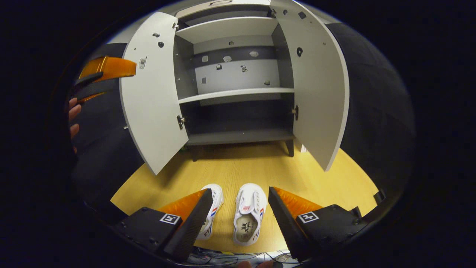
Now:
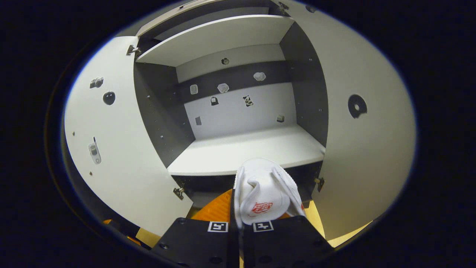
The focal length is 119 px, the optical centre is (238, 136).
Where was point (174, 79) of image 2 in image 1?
[191, 51]
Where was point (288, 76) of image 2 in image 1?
[274, 55]
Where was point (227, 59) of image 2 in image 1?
[232, 42]
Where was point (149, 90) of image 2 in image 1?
[178, 52]
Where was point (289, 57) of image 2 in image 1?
[275, 44]
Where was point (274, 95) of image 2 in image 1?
[263, 66]
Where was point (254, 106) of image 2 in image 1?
[248, 72]
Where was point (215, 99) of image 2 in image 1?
[219, 66]
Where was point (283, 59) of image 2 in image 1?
[272, 45]
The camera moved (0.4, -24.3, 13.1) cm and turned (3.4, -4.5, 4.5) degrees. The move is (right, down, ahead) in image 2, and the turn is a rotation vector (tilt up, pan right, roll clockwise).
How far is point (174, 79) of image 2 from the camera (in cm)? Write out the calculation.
Match in image 1: (191, 51)
Lens distortion: too large to triangulate
Depth by eye ≈ 42.0 cm
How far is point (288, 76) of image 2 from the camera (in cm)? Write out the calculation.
Match in image 1: (274, 55)
Lens distortion: too large to triangulate
Depth by eye ≈ 40.1 cm
